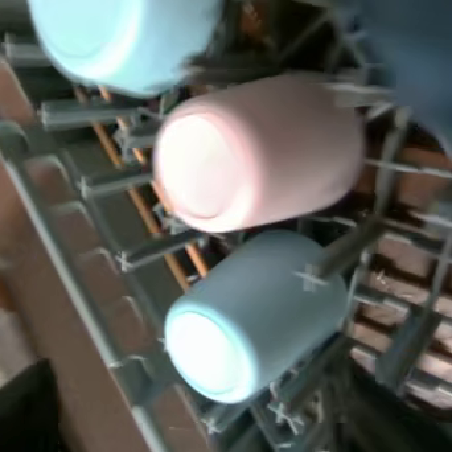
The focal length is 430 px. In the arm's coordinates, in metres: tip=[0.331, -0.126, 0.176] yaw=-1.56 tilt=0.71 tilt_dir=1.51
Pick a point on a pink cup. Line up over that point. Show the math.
Pink cup: pixel (259, 150)
Where the gripper would land: (410, 207)
Offset right in the image ≈ -0.037 m
Offset up in the image ≈ 0.037 m
Image right, in the arm's axes = (cos(yaw), sin(yaw)) = (cos(-1.56), sin(-1.56)) = (0.011, -1.000)
Image up, in the arm's axes = (-sin(yaw), cos(yaw)) = (1.000, 0.011)
Move = offset right × image right + offset up × image up = -0.037 × (0.011, -1.000) + 0.037 × (1.000, 0.011) = (0.037, 0.037) m
Target = tip + move = (0.331, -0.126) + (0.037, 0.037) = (0.368, -0.089) m
Distance to move = √(0.037² + 0.037²) = 0.052 m
Lined up before moving (within 0.02 m)? 0.052 ≥ 0.02, so no
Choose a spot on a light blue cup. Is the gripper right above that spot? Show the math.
Light blue cup: pixel (119, 44)
Where the gripper would land: (410, 207)
Offset right in the image ≈ -0.125 m
Offset up in the image ≈ 0.077 m
Image right, in the arm's axes = (cos(yaw), sin(yaw)) = (cos(-1.56), sin(-1.56)) = (0.011, -1.000)
Image up, in the arm's axes = (-sin(yaw), cos(yaw)) = (1.000, 0.011)
Move = offset right × image right + offset up × image up = -0.125 × (0.011, -1.000) + 0.077 × (1.000, 0.011) = (0.076, 0.126) m
Target = tip + move = (0.331, -0.126) + (0.076, 0.126) = (0.407, 0.000) m
Distance to move = √(0.076² + 0.126²) = 0.147 m
Lined up (within 0.02 m)? 0.147 ≥ 0.02, so no
